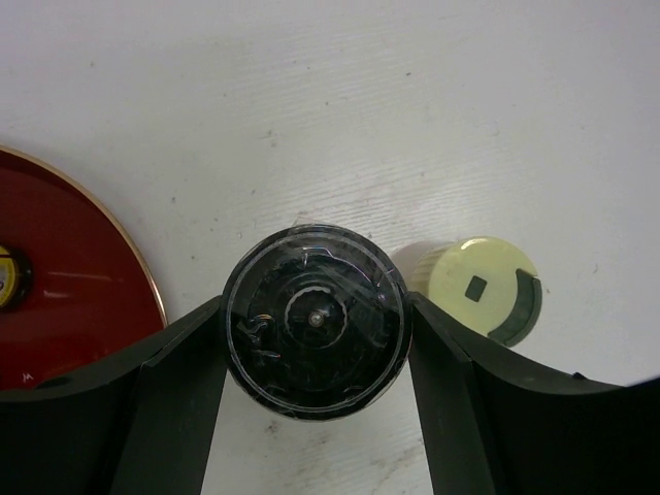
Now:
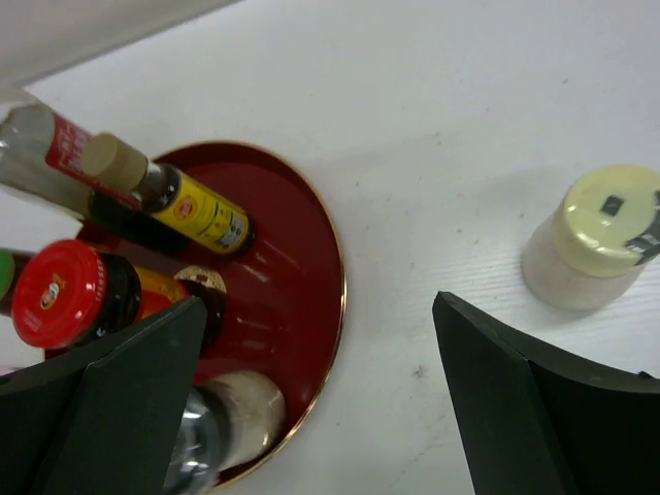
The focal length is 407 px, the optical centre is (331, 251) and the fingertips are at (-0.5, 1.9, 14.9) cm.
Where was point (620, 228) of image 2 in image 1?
[485, 315]
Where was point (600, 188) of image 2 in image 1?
[464, 268]
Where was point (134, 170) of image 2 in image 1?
out of view
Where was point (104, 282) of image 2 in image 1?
out of view
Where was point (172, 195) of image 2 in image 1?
out of view
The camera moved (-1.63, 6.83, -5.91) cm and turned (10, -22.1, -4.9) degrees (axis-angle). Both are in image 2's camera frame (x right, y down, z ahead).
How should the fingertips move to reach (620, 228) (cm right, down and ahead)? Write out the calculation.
Same point in image 1: (485, 315)
Lens distortion: small
Without the rotation = (485, 315) rotated by (-10, 22.1, 4.9) degrees = (713, 447)
Shift in y = 447 − 228 = 219 px
Pixels from centre = 447 − 251 = 196 px
Depth = (focal length × move down − pixels from centre × move ahead) / shift = (407 × 6.83 − 196 × (-5.91)) / 219 = (2779.81 − (-1158.36)) / 219 = 3938.17 / 219 = 18.0 cm
Right of the camera ≈ 13.0 cm
Down from the camera ≈ -1.0 cm
From the fingertips = (right, down, depth) − fingertips = (13.0, -1.0, 18.0) − (-0.5, 1.9, 14.9) = (13.5, -2.9, 3.1) cm
Between the fingers? no
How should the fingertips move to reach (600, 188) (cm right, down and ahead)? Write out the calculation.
Same point in image 1: (464, 268)
Lens distortion: small
Without the rotation = (464, 268) rotated by (-10, 22.1, 4.9) degrees = (677, 377)
Shift in y = 377 − 188 = 189 px
Pixels from centre = 377 − 251 = 126 px
Depth = (focal length × move down − pixels from centre × move ahead) / shift = (407 × 6.83 − 126 × (-5.91)) / 189 = (2779.81 − (-744.66)) / 189 = 3524.47 / 189 = 18.6 cm
Right of the camera ≈ 12.5 cm
Down from the camera ≈ -2.9 cm
From the fingertips = (right, down, depth) − fingertips = (12.5, -2.9, 18.6) − (-0.5, 1.9, 14.9) = (13.0, -4.8, 3.7) cm
Between the fingers? no
